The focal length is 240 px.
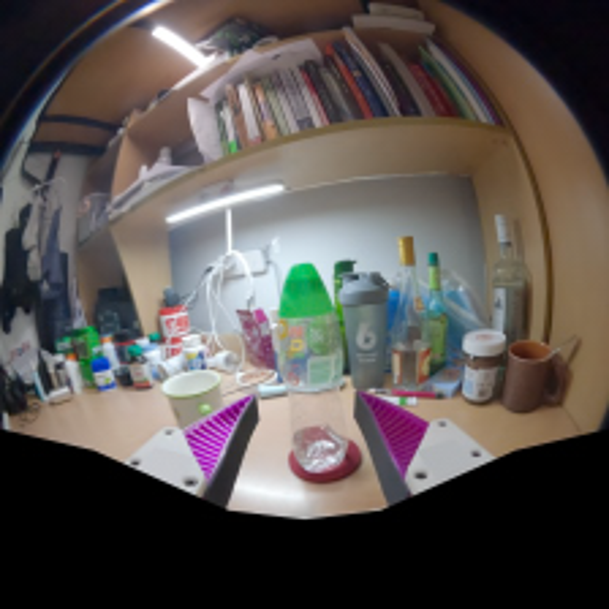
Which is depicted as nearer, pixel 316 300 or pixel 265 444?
pixel 316 300

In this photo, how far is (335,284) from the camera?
0.50 metres

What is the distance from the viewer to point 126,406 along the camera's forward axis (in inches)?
14.61

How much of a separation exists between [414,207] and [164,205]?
675mm

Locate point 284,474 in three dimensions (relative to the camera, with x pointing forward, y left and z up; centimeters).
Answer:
(22.9, 2.4, -20.4)

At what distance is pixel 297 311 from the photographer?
0.20m

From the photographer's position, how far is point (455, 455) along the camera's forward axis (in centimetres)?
6.3

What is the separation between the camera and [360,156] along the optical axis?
391 mm

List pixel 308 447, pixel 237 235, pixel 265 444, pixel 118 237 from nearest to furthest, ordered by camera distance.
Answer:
1. pixel 308 447
2. pixel 265 444
3. pixel 118 237
4. pixel 237 235

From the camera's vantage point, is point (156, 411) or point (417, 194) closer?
point (156, 411)

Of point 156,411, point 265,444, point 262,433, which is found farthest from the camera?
point 156,411

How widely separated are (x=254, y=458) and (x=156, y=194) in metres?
0.53

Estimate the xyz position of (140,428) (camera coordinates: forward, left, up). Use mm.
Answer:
(301, 296, -225)

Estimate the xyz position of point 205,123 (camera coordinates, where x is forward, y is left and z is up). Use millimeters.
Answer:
(407, 238, 431)

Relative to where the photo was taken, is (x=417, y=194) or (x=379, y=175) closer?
(x=379, y=175)

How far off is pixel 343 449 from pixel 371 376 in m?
0.20

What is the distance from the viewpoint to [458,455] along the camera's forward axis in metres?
0.06

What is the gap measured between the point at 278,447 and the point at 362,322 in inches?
9.62

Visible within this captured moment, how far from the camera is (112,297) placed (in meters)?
0.65

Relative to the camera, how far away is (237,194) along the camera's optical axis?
0.44 metres

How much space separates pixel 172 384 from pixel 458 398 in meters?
0.47

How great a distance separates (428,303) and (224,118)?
60.1cm

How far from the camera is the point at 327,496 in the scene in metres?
0.19
